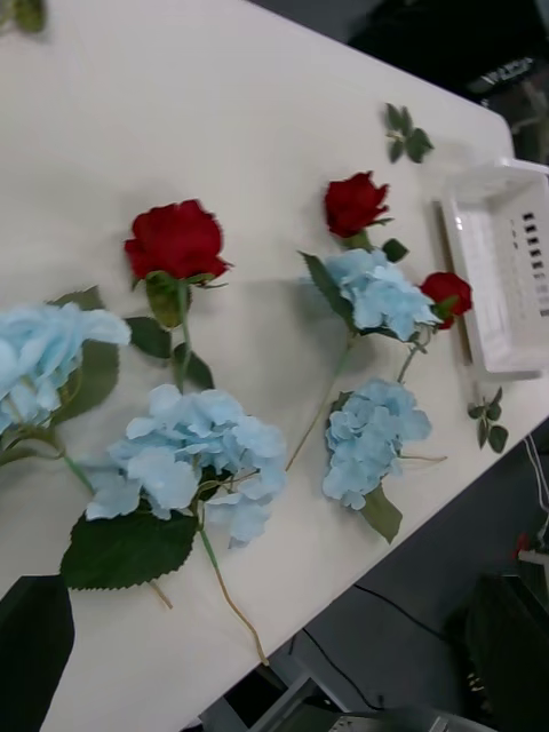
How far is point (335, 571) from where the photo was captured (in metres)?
0.545

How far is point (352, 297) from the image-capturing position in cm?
48.2

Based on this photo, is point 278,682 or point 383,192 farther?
point 278,682

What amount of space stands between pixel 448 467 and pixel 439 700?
1.876 meters

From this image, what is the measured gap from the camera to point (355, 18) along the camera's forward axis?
2028 millimetres

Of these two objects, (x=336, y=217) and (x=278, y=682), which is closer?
(x=336, y=217)

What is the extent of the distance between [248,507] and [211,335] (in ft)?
0.601

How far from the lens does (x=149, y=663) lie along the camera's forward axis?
0.384 meters

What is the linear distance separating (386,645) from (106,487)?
186.2 centimetres

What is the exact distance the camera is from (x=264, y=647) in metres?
0.466

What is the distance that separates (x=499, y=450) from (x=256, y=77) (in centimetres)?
76.3

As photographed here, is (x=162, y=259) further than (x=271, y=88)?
No

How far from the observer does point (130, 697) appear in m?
0.371

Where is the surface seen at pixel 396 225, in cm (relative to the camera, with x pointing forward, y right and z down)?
(70.7, 19.6, -22.2)

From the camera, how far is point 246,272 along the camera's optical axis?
49.5 cm

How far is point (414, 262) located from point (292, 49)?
35.4cm

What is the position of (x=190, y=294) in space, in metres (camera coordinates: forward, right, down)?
(0.431, -0.078, -0.069)

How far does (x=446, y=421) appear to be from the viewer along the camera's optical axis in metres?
0.755

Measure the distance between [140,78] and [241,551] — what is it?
0.481 m

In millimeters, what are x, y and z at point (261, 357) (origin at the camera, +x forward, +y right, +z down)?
(497, -12, -10)

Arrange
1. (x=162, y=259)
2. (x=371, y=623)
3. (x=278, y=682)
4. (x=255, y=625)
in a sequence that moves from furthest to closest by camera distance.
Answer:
(x=371, y=623)
(x=278, y=682)
(x=255, y=625)
(x=162, y=259)

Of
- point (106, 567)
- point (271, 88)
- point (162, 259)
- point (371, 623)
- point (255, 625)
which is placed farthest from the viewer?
point (371, 623)

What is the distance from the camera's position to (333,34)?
1.909 m
